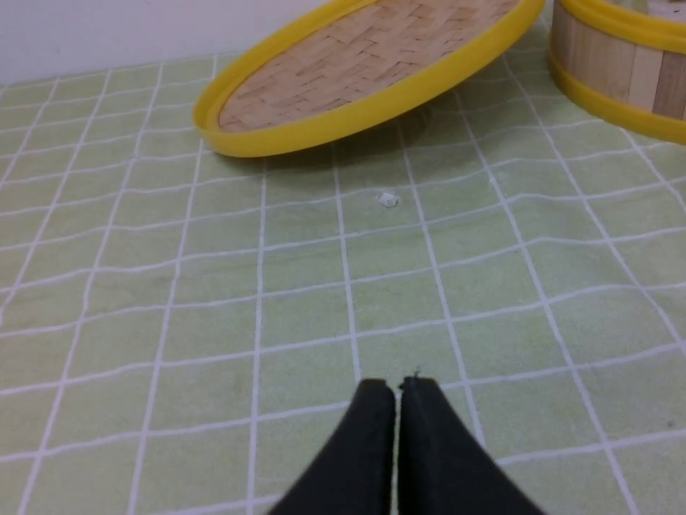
The spot at (209,448) has a depth from the camera of 27.8 centimetres.
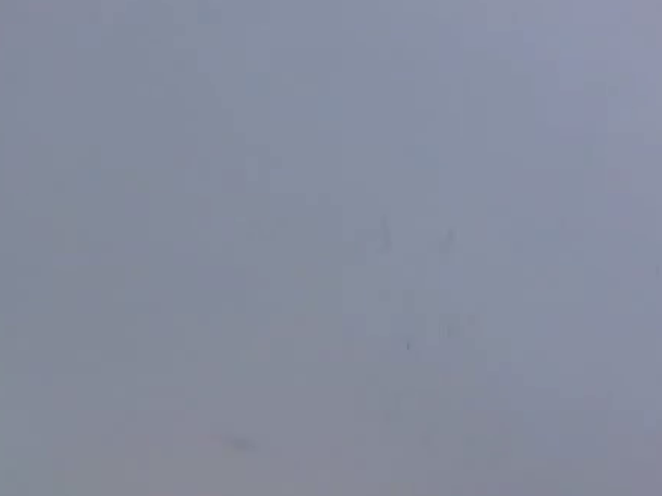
The spot at (73,26) has a depth from the camera of 58.8 centimetres.
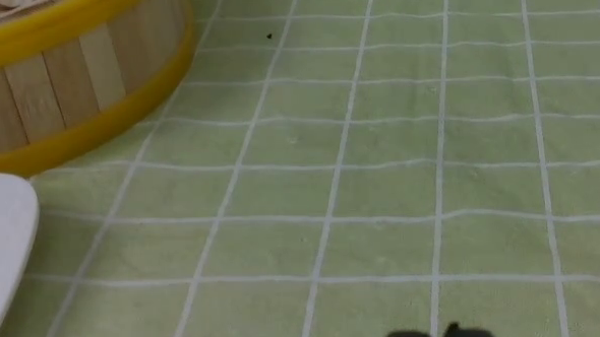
The spot at (91,139) has a depth from the camera of 45.7 centimetres.
